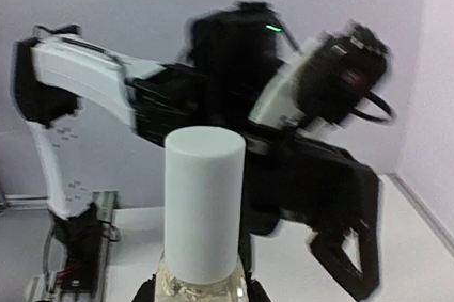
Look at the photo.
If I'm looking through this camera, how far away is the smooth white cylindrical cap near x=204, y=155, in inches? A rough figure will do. 3 in.
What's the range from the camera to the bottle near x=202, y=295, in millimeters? 75 mm.
